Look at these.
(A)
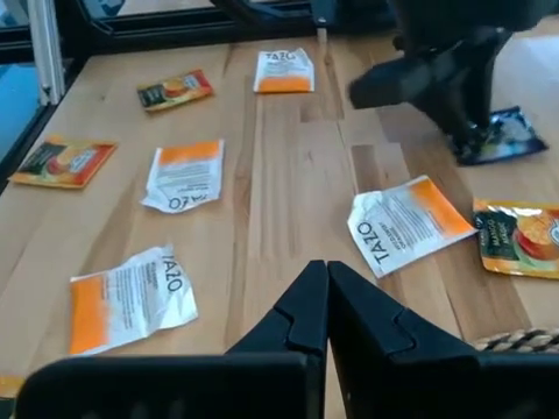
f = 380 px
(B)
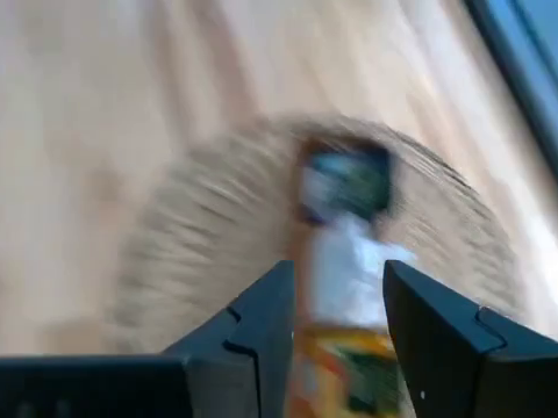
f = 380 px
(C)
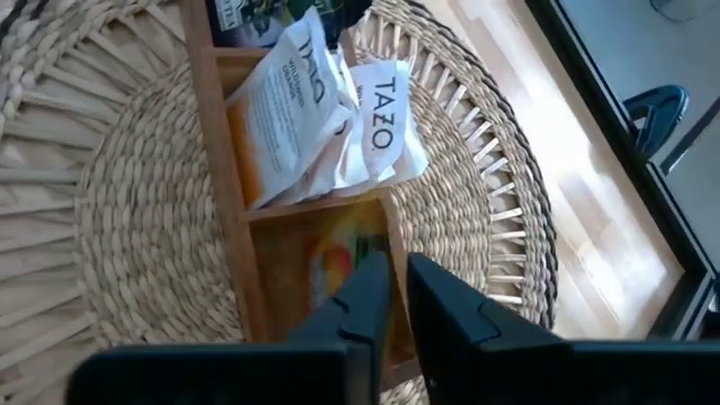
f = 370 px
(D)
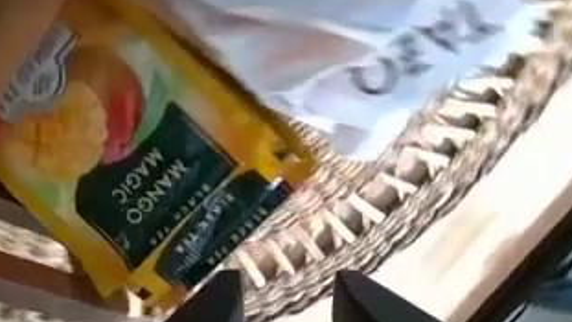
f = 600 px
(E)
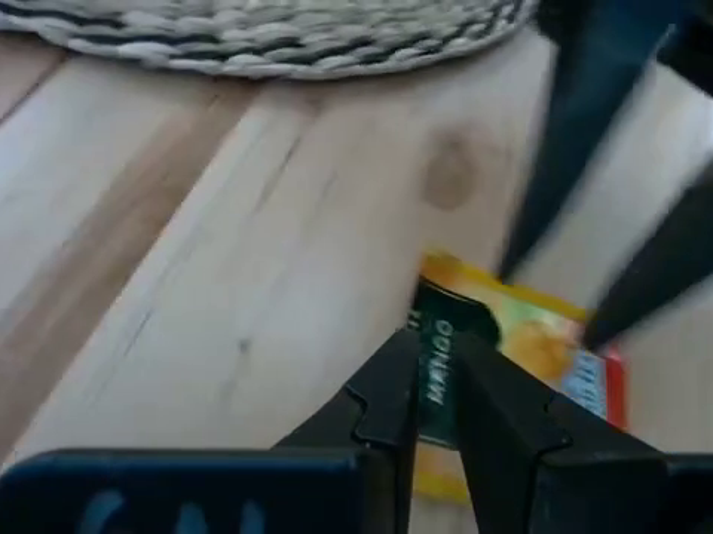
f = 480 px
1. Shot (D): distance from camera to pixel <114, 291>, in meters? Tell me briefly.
Pixel <114, 291> is at a depth of 0.163 metres.
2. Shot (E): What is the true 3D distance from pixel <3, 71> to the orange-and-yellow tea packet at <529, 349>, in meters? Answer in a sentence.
The vector from pixel <3, 71> to the orange-and-yellow tea packet at <529, 349> has a length of 0.157 metres.
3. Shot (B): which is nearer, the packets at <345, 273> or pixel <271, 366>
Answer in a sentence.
Between the packets at <345, 273> and pixel <271, 366>, the one that comes first in depth is pixel <271, 366>.
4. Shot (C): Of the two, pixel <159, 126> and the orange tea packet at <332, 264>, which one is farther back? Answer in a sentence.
Of pixel <159, 126> and the orange tea packet at <332, 264>, the camera is farther from pixel <159, 126>.
